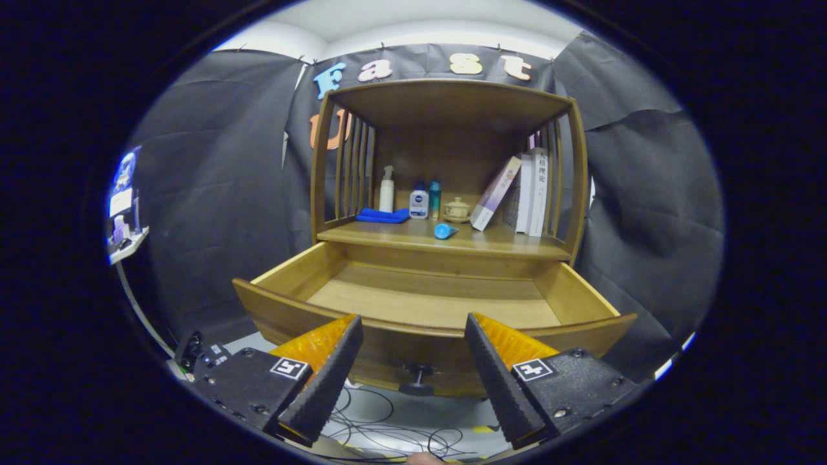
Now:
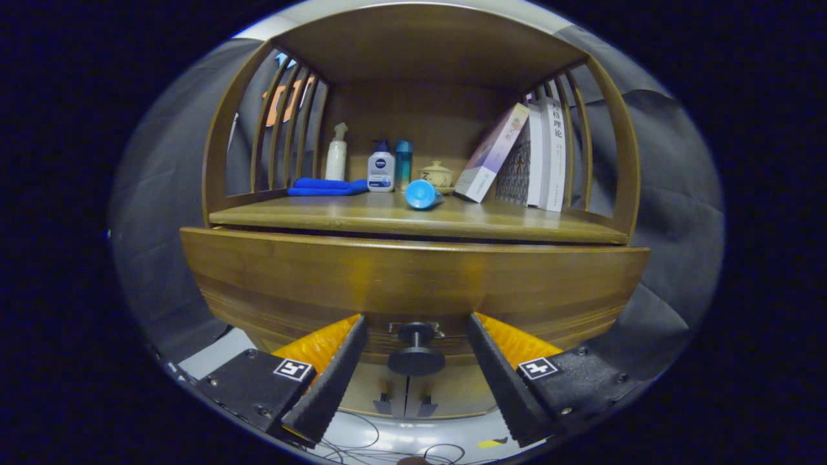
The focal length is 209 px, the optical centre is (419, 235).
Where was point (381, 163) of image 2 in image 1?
[419, 198]
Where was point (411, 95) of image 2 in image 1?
[438, 133]
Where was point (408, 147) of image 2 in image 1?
[438, 186]
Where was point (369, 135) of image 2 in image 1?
[410, 172]
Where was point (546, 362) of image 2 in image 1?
on the gripper
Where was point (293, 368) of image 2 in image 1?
on the gripper
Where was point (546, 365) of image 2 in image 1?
on the gripper
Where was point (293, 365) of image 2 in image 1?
on the gripper
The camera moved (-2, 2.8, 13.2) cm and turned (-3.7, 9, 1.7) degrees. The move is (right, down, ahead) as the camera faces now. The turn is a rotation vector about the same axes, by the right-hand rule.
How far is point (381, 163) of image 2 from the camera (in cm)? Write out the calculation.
Same point in image 1: (419, 198)
Lens distortion: too large to triangulate
Depth ≈ 48.5 cm
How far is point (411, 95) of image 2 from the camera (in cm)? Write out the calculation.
Same point in image 1: (438, 133)
Lens distortion: too large to triangulate
Depth ≈ 46.8 cm
